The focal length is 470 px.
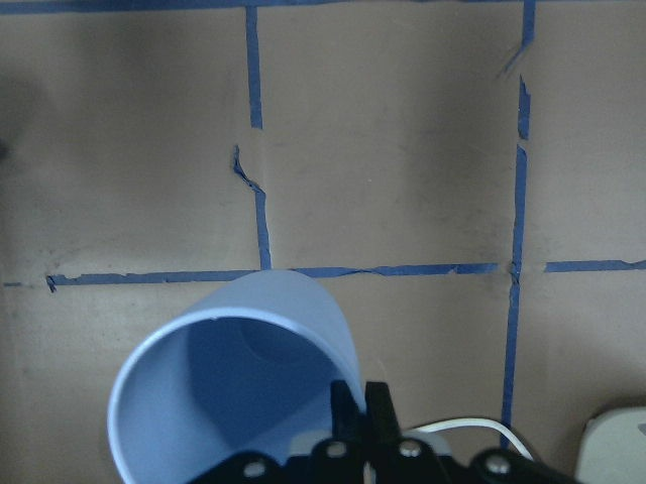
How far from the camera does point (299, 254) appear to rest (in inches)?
17.07

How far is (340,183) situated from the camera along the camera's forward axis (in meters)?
0.420

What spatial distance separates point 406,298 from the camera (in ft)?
1.455

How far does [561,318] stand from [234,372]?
1.160ft

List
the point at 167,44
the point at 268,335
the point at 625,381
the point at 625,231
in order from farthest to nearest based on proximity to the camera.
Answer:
the point at 625,381
the point at 625,231
the point at 167,44
the point at 268,335

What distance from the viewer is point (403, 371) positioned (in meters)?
0.459

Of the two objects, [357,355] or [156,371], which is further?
[357,355]

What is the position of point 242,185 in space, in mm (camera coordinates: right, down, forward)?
(-78, -48, 420)

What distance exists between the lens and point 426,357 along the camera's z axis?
1.496ft

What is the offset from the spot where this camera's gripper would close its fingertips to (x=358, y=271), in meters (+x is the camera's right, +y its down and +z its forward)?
(0.017, -0.029, 0.278)

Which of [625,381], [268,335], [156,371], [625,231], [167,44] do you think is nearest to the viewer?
[156,371]

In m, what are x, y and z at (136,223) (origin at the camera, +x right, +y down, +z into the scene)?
(-0.176, -0.014, 0.426)

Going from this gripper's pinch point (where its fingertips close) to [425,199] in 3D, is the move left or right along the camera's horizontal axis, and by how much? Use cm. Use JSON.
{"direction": "right", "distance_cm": 7.7}

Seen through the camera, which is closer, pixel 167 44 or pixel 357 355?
pixel 167 44

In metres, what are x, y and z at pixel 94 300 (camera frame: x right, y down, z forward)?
(-0.222, 0.059, 0.441)

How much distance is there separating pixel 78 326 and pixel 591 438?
50.7cm

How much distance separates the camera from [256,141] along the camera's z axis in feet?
1.351

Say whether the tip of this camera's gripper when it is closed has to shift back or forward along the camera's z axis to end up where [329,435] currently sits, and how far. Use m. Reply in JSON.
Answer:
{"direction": "back", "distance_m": 0.029}

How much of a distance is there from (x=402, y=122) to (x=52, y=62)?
0.304 meters

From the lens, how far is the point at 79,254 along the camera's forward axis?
1.417 feet

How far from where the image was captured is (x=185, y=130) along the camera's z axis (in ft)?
1.343

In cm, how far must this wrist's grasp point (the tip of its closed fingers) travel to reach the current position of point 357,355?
30.0

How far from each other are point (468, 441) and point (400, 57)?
0.379m

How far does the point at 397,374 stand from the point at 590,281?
20.5 cm

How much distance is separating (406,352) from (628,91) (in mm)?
308

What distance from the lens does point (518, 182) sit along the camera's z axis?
1.382 feet

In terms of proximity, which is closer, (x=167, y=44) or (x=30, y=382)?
(x=167, y=44)
